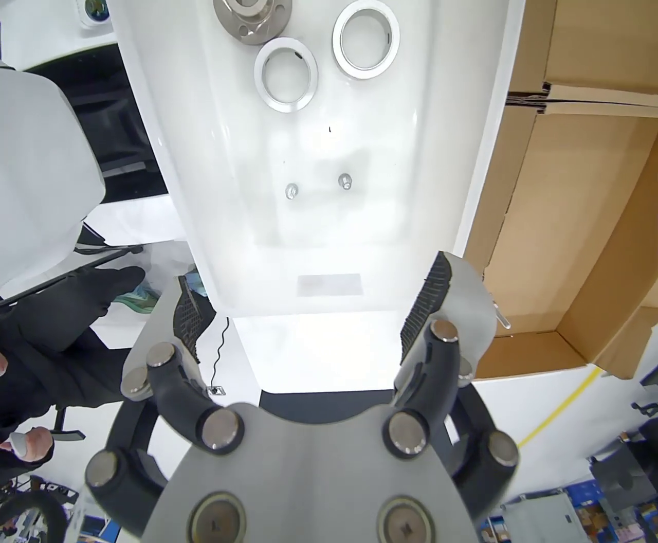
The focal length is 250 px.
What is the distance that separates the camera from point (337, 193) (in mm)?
248

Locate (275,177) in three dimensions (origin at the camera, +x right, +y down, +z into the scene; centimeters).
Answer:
(-4.0, -8.6, 24.1)

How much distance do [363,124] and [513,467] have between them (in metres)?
0.23

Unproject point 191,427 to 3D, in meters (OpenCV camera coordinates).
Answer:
(-0.032, 0.041, 0.062)

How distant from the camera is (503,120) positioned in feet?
0.58

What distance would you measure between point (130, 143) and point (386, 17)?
63.8 cm

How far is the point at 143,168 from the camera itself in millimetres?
638

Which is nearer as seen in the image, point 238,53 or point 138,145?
point 238,53

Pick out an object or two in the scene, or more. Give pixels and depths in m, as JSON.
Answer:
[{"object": "grey flanged metal hub", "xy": [252, 15], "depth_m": 0.156}]

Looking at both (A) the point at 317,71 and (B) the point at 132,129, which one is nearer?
(A) the point at 317,71

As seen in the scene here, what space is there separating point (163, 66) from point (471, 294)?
267 millimetres

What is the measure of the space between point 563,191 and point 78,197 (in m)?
0.52

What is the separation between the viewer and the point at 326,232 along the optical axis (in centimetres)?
27.4

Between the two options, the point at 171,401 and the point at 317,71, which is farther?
the point at 317,71

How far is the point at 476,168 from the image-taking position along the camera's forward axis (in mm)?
142

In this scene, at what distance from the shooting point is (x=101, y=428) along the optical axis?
2204mm

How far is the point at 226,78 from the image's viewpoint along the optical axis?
0.641ft

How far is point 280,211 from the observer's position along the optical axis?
0.858 feet
